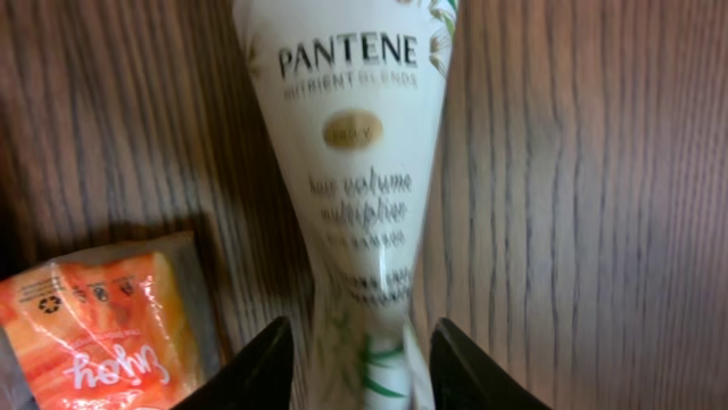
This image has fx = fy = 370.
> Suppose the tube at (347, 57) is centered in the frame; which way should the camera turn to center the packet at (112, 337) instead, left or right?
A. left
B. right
A
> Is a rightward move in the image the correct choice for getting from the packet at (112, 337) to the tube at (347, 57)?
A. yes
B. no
A
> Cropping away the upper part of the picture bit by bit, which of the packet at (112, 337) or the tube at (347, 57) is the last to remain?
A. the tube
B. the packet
B
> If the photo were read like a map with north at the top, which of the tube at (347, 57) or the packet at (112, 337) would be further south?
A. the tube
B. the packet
B
